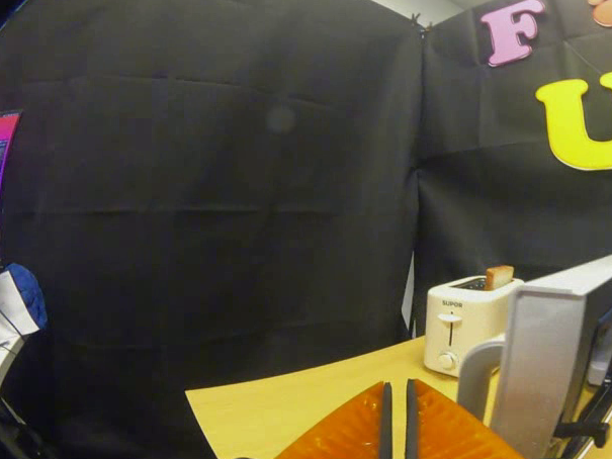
proximity winner the white plastic two-slot toaster seen at (463, 320) vs the point at (448, 197) ... white plastic two-slot toaster seen at (463, 320)
the point at (459, 448) camera distance (cm) ... 7.4
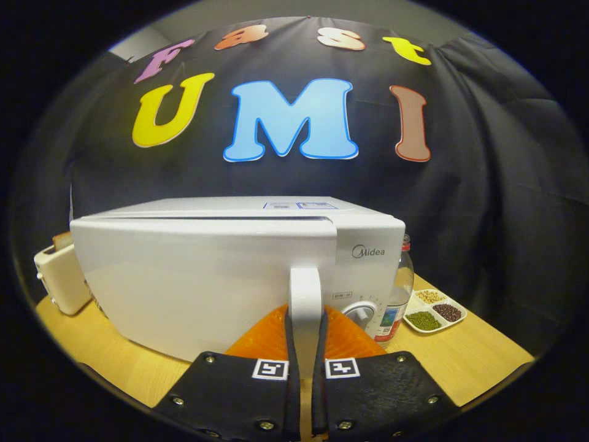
proximity winner the white divided tray seen at (434, 312) vs the point at (427, 213) ... white divided tray seen at (434, 312)
the point at (383, 97) camera distance (cm) ... 45.9
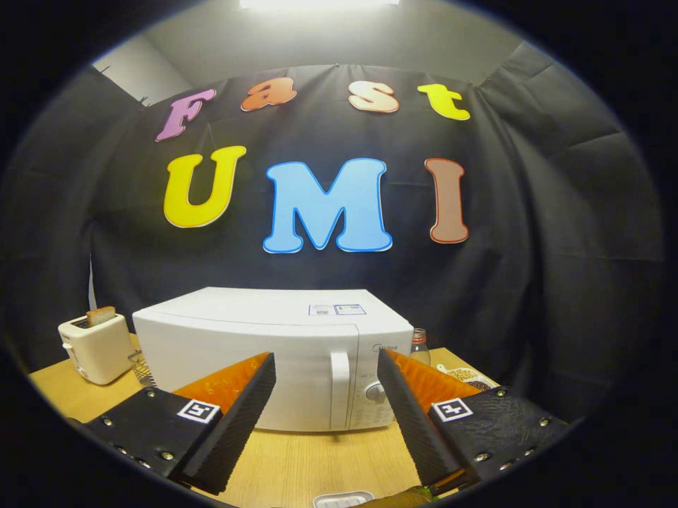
proximity winner the small capped bottle seen at (419, 347) vs the round knob seen at (374, 392) ... round knob
the white microwave seen at (299, 363) camera distance (cm) ... 25.4
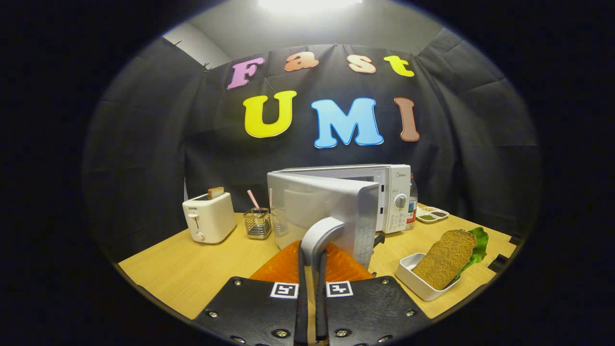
proximity winner the white microwave seen at (395, 195) vs the small white dish seen at (413, 277) ... small white dish
the white toaster seen at (209, 224) camera distance (cm) ... 39.3
